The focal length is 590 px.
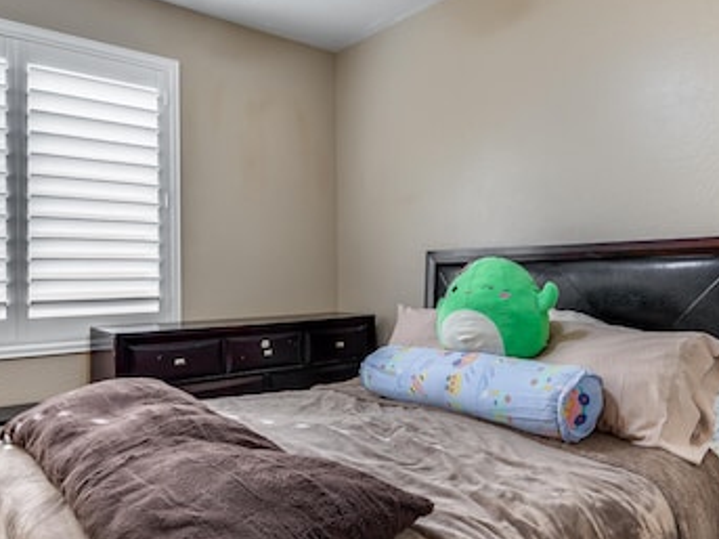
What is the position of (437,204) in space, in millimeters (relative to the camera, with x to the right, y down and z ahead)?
(442, -361, 3368)

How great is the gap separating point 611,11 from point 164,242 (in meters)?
2.47

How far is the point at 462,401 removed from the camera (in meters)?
1.99

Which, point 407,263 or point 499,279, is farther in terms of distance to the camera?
point 407,263

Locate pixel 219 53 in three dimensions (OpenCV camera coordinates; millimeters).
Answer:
(-823, -1257, 3529)

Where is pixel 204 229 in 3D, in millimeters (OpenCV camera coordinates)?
(-908, -225, 3467)

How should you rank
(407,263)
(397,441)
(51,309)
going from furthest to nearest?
(407,263) → (51,309) → (397,441)

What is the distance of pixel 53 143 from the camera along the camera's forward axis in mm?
2907

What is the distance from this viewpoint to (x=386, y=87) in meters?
3.70

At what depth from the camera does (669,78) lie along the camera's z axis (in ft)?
7.79

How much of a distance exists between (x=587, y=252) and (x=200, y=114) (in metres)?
2.27

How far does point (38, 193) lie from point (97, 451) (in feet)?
6.29

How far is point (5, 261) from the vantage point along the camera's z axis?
9.02 feet

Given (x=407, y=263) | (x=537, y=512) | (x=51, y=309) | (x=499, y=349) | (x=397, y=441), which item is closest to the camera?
(x=537, y=512)

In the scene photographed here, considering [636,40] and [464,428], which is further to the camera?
[636,40]

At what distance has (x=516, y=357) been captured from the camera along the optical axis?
2109 mm

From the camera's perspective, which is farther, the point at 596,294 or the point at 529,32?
the point at 529,32

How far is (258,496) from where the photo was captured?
3.56ft

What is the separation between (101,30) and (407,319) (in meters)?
2.17

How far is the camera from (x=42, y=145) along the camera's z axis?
113 inches

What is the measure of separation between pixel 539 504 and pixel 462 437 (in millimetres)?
527

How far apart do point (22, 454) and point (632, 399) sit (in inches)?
70.5

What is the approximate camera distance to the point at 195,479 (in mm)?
1155
